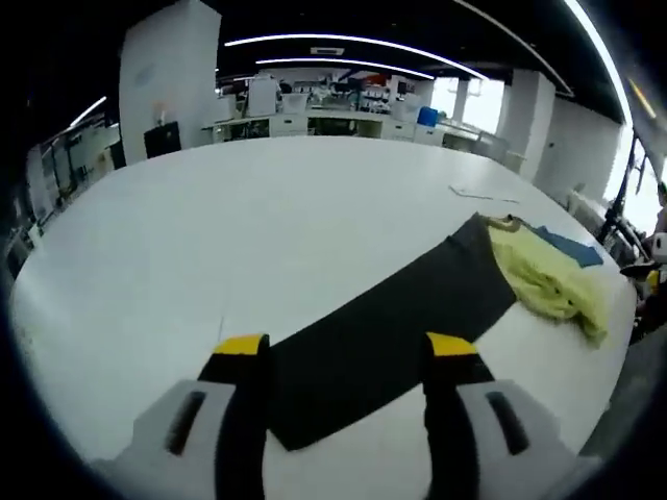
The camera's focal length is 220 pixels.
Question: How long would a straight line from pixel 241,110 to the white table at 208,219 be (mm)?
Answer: 2286 mm

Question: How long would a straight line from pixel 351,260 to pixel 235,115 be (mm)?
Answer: 2451 mm

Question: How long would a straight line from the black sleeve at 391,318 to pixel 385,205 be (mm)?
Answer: 238 mm

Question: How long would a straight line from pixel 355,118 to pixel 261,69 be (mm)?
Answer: 4284 mm

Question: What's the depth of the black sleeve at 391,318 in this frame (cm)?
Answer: 20.2 cm

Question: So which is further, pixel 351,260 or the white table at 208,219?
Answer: The white table at 208,219

